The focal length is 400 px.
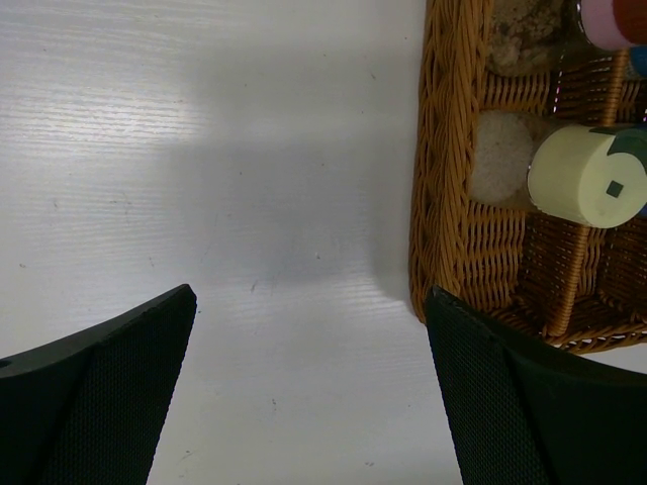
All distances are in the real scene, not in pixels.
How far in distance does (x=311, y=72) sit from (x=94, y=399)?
217 millimetres

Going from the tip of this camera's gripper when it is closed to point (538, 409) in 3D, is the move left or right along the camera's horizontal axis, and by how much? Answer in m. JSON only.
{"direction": "right", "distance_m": 0.043}

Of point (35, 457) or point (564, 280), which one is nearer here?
point (35, 457)

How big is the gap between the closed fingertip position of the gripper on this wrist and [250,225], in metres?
0.127

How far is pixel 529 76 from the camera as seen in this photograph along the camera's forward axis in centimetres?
27.4

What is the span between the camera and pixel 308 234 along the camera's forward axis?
0.278 metres

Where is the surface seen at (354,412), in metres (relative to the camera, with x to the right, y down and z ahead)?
(0.026, 0.143, 0.339)

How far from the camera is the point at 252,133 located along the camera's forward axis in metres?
0.247

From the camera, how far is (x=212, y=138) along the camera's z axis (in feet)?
0.795

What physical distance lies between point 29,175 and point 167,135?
80mm

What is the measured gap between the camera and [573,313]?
1.062 ft

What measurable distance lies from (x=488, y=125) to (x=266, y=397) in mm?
252

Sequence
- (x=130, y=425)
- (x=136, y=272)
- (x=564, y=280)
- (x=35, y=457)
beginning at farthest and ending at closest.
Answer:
1. (x=564, y=280)
2. (x=136, y=272)
3. (x=130, y=425)
4. (x=35, y=457)

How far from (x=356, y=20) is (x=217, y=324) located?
22.0 cm

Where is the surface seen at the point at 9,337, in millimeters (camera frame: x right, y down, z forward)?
(-199, 58, 249)

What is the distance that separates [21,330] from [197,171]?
0.152 metres

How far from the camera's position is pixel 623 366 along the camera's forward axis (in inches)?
16.05

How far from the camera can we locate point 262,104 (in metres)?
0.244

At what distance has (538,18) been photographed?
0.818ft

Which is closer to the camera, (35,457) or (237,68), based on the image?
(35,457)

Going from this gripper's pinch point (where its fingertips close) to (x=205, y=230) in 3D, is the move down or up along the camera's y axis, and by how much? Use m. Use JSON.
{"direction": "up", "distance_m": 0.027}

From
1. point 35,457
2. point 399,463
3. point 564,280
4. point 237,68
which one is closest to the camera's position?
point 35,457

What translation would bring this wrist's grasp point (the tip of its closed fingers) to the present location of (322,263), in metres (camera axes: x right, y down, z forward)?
(0.006, -0.004, 0.138)

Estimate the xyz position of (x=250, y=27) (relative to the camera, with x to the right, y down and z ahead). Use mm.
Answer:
(-43, -127, 229)

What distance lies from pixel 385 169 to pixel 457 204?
66 mm

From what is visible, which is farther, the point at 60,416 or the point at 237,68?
the point at 237,68

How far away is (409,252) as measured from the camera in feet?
0.984
